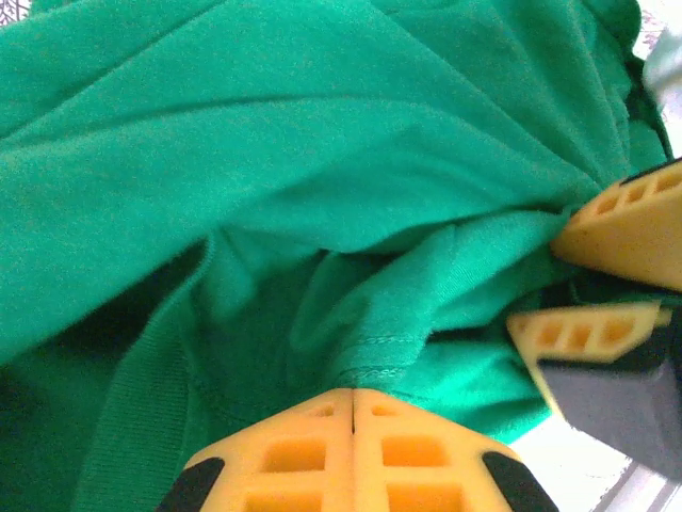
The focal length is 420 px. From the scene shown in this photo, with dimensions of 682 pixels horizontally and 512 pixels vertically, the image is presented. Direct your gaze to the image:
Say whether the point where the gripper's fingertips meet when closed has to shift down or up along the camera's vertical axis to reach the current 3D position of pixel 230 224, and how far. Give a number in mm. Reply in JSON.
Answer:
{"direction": "up", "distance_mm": 43}

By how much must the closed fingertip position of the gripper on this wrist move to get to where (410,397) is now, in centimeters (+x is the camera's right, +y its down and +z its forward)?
(1.8, 0.7, 2.8)

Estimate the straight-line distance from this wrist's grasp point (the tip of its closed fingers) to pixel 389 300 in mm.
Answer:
31

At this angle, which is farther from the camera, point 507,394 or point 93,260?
point 507,394

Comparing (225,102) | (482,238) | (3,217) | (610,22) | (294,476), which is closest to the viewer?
(294,476)

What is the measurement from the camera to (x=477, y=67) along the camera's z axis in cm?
16.7

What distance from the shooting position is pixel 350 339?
0.106 meters

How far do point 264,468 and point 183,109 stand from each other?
9.0 centimetres

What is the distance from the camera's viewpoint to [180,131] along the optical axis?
10.5cm

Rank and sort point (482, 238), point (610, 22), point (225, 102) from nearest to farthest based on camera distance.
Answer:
point (225, 102) < point (482, 238) < point (610, 22)

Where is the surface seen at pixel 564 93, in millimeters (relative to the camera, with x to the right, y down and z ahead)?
(99, -74, 185)

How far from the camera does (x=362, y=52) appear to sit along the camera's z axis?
0.128m

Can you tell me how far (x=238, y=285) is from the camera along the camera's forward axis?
11.5 centimetres

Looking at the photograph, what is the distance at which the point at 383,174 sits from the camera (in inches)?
5.05

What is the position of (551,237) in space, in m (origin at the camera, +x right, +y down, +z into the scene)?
(0.081, -0.008, 0.161)

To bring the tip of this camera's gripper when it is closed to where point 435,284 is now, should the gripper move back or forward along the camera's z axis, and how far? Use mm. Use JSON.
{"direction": "forward", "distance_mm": 27}

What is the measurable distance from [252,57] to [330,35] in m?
0.025

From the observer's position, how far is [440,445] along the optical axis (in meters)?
0.069

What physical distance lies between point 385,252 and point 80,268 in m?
0.082

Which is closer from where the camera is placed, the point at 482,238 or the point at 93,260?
the point at 93,260

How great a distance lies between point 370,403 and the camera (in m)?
0.082

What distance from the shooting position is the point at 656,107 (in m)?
0.266

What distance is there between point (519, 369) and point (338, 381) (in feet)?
0.263

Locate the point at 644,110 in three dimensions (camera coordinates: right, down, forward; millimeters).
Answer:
(194, -95, 266)

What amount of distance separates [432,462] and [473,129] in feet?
0.366

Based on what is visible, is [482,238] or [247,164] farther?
[482,238]

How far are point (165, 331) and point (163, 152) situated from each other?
1.78 inches
